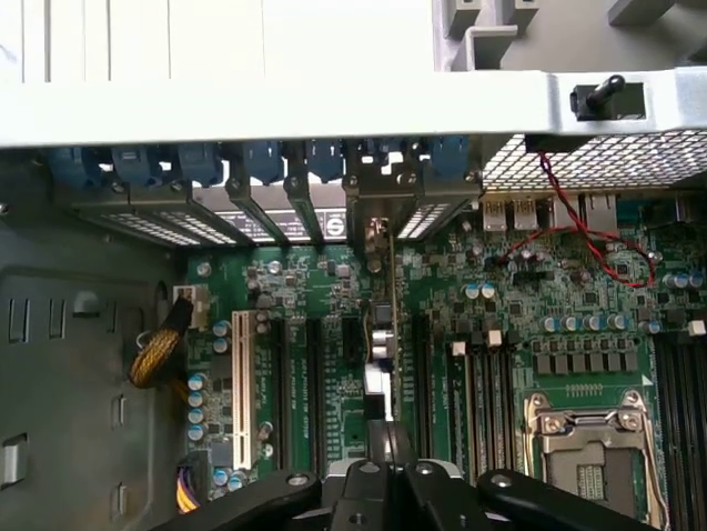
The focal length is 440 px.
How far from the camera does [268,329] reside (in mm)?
249

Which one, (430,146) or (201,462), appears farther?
(201,462)

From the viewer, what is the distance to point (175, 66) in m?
0.291

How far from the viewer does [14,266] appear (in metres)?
0.134

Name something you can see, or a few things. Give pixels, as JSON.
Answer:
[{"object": "gpu", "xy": [390, 321]}]

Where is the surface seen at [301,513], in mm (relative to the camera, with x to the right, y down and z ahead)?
(-12, 55, 95)

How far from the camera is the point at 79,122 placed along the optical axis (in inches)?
4.35

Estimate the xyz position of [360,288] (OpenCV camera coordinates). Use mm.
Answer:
(4, 14, 260)

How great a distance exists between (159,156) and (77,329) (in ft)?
0.248

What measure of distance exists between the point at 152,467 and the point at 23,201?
0.148m

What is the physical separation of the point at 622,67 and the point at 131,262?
1.052ft

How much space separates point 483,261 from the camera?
0.262 metres

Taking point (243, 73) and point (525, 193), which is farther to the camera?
point (243, 73)

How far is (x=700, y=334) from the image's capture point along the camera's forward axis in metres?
0.240

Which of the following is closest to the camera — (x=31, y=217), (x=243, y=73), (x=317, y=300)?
(x=31, y=217)

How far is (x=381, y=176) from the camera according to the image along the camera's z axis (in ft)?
0.500

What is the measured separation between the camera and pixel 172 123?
0.111 metres

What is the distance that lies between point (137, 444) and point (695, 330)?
0.299m
